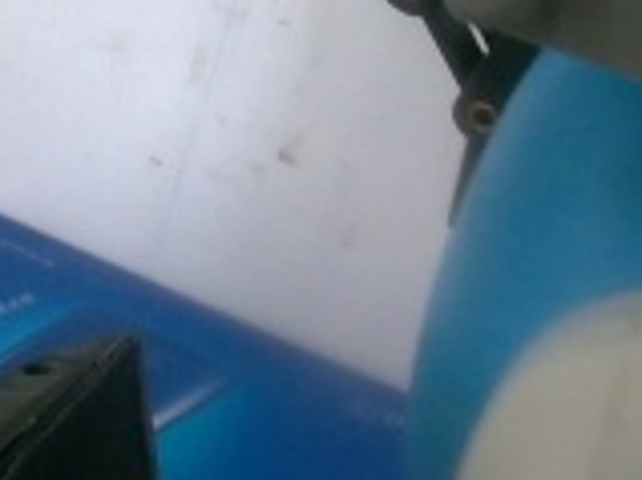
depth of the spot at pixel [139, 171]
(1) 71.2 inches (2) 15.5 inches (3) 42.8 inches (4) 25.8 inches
2

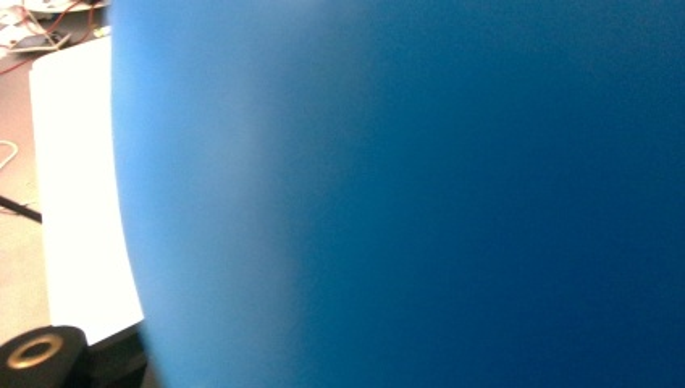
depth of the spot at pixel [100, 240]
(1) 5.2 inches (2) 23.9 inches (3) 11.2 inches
3

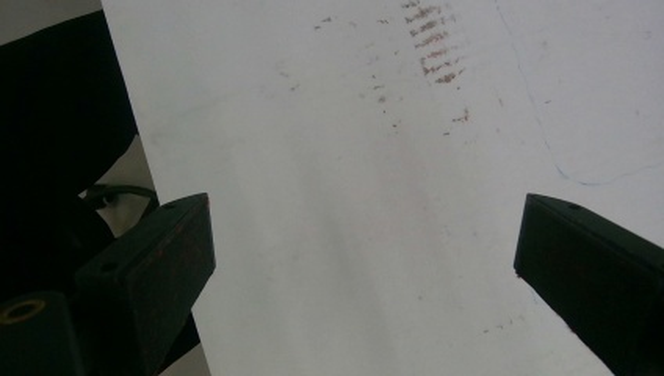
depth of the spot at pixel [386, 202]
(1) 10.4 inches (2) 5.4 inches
1

